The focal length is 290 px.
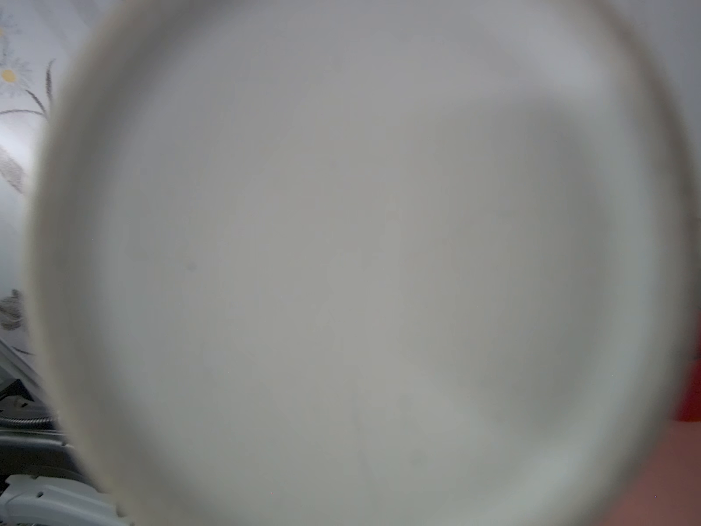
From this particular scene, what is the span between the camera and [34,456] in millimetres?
287

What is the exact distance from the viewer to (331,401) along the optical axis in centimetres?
16.3

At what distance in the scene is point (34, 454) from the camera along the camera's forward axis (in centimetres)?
28.6

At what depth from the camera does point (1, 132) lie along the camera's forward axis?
473 millimetres

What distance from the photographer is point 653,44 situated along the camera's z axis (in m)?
0.385

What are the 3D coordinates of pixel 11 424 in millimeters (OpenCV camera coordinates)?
(-355, 158, 304)

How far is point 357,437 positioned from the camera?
0.162 metres

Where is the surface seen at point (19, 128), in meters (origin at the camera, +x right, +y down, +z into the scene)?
(-0.564, -0.215, 0.479)

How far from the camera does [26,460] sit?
28.9cm

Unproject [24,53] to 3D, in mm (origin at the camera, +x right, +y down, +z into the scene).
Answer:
(-538, -322, 460)

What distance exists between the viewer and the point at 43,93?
47.8 cm

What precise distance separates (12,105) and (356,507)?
0.759 m

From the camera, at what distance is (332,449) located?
0.252 ft

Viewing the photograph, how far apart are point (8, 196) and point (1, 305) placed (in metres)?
0.187
